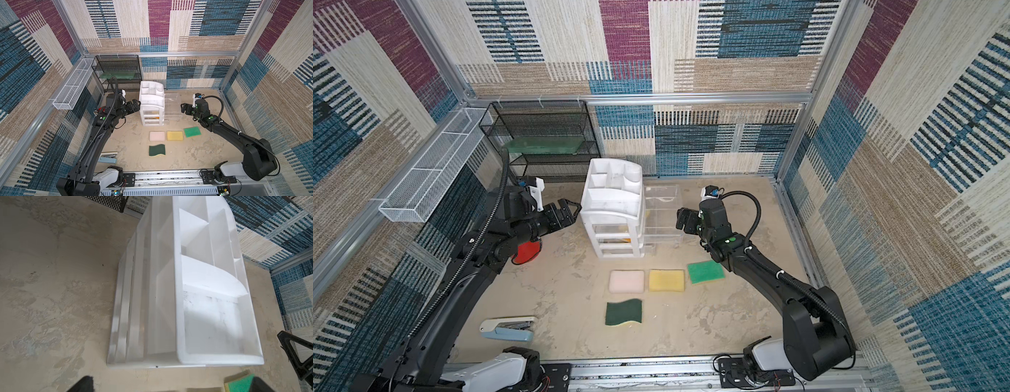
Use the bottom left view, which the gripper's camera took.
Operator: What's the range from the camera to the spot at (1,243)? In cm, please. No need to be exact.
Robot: About 35 cm.
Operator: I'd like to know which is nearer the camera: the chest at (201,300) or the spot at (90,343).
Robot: The chest at (201,300).
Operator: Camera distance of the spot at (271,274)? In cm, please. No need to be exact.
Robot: About 81 cm.
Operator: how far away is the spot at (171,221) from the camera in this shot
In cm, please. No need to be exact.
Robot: About 18 cm.
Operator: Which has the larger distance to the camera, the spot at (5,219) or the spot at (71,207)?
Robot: The spot at (71,207).
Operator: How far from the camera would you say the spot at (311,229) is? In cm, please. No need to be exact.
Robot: About 58 cm.
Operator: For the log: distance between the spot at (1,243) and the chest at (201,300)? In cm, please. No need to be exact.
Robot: About 38 cm.
